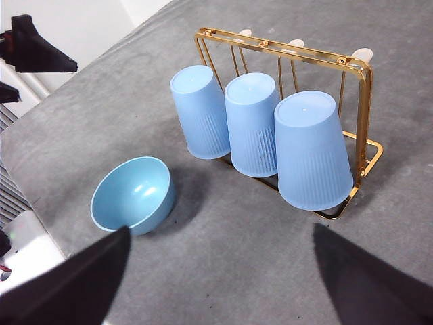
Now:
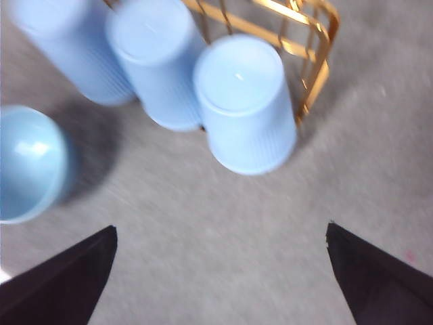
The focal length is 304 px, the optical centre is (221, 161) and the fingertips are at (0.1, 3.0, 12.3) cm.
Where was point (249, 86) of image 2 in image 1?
[311, 113]
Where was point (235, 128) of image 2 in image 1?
[300, 143]
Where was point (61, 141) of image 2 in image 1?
[168, 183]
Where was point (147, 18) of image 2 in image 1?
[248, 83]
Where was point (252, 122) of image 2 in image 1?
[312, 137]
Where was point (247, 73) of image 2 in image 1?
[310, 106]
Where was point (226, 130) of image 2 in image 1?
[293, 145]
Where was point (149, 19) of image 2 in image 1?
[249, 85]
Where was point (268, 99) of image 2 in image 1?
[324, 118]
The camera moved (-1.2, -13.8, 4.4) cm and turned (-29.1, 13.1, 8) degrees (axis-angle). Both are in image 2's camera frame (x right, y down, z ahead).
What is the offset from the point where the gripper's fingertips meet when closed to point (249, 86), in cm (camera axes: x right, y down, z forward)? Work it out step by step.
Same point in image 1: (311, 113)
Lens distortion: small
With the camera's turn undone = (311, 113) rotated by (29.1, -13.1, -8) degrees = (229, -81)
Parallax in y = -81 - 86 = -167 px
Pixels from centre = -81 - 161 = -242 px
Depth = (focal length · move down - pixels from centre · move ahead) / parallax = (304 · (-13.8) - (-242) · 4.4) / (-167) = (-4195.2 - (-1064.8)) / (-167) = -3130.4 / (-167) = 18.7 cm
Right of the camera = (x - centre x) · depth / focal length = (249 - 221) · 18.7 / 304 = 1.7 cm
Down from the camera = (y - centre y) · depth / focal length = (86 - 161) · 18.7 / 304 = -4.6 cm
Offset = (right, down, depth) - fingertips = (1.7, -4.6, 18.7) - (0.1, 3.0, 12.3) = (1.6, -7.6, 6.4) cm
Between the fingers? no
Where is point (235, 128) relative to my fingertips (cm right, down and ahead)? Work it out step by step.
Same point in image 1: (300, 143)
Lens distortion: small
With the camera's turn undone = (300, 143) rotated by (29.1, -13.1, -8) degrees = (219, -37)
Parallax in y = -37 - 128 = -165 px
Pixels from centre = -37 - 161 = -198 px
Depth = (focal length · move down - pixels from centre · move ahead) / parallax = (304 · (-13.8) - (-198) · 4.4) / (-165) = (-4195.2 - (-871.2)) / (-165) = -3324 / (-165) = 20.1 cm
Right of the camera = (x - centre x) · depth / focal length = (235 - 221) · 20.1 / 304 = 0.9 cm
Down from the camera = (y - centre y) · depth / focal length = (128 - 161) · 20.1 / 304 = -2.2 cm
Offset = (right, down, depth) - fingertips = (0.9, -2.2, 20.1) - (0.1, 3.0, 12.3) = (0.8, -5.2, 7.8) cm
Between the fingers? no
